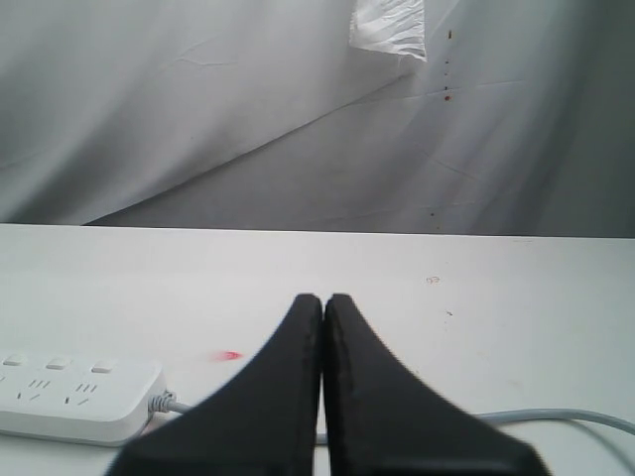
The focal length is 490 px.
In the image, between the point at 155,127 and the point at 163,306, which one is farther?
the point at 155,127

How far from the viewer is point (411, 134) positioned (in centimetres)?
101.8

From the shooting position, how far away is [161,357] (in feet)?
1.571

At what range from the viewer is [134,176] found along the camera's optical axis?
1113mm

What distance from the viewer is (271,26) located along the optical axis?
962 mm

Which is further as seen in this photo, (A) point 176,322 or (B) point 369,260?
(B) point 369,260

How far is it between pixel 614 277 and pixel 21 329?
0.679 m

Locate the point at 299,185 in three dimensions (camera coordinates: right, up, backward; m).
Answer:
(-0.039, 0.068, -1.092)

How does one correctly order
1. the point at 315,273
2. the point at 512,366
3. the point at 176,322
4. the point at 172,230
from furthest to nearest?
the point at 172,230 → the point at 315,273 → the point at 176,322 → the point at 512,366

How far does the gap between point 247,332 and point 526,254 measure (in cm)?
38.4

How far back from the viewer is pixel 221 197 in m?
1.122

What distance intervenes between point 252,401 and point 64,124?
115.7cm

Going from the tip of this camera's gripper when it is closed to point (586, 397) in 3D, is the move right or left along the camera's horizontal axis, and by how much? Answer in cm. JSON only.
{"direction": "right", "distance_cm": 22.3}

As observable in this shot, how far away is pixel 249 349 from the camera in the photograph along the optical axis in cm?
48.4

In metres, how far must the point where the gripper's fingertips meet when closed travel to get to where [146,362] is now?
0.350

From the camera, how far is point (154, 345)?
49.6cm

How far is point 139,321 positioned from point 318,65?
64.1 centimetres

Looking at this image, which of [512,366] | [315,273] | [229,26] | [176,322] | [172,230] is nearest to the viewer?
[512,366]

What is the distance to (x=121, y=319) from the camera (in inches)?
21.38

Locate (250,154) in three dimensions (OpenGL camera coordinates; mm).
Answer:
(-145, 136, -1072)

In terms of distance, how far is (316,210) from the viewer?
111.2 cm

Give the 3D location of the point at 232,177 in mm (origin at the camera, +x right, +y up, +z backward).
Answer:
(-188, 88, -1099)

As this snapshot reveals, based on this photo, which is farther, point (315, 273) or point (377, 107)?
point (377, 107)

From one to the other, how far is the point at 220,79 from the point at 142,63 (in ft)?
0.530

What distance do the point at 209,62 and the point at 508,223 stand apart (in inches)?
27.96

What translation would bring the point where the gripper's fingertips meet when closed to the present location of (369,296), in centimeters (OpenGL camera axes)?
(6.0, -5.9, -45.0)

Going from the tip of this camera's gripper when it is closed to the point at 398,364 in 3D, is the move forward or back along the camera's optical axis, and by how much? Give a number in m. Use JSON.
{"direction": "back", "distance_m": 0.038}
